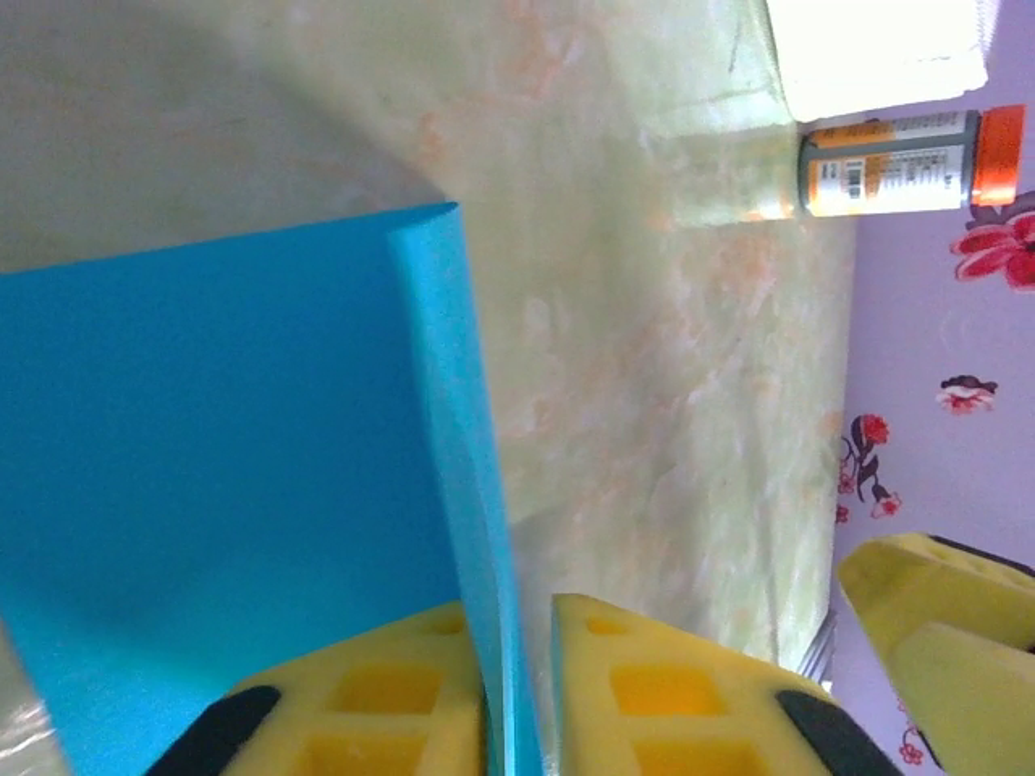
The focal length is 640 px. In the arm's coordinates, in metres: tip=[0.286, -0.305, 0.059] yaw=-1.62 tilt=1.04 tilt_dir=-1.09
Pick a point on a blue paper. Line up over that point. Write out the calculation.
Blue paper: pixel (209, 487)
Where the gripper would land: (343, 536)
Offset right in the picture ≈ -0.026 m
Offset up in the picture ≈ 0.013 m
Picture right, in the arm's axes = (cos(yaw), sin(yaw)) = (cos(-1.62), sin(-1.62)) = (-0.049, -0.999)
Picture up, in the arm's axes = (-sin(yaw), cos(yaw)) = (0.999, -0.049)
Move = offset right * picture right + offset up * picture up = -0.026 * (-0.049, -0.999) + 0.013 * (0.999, -0.049) = (0.014, 0.025) m
Target = tip + move = (0.286, -0.305) + (0.014, 0.025) = (0.300, -0.280) m
Length of the move = sqrt(0.014^2 + 0.025^2) = 0.029 m
Lined up to begin with (within 0.02 m)? 0.029 >= 0.02, so no
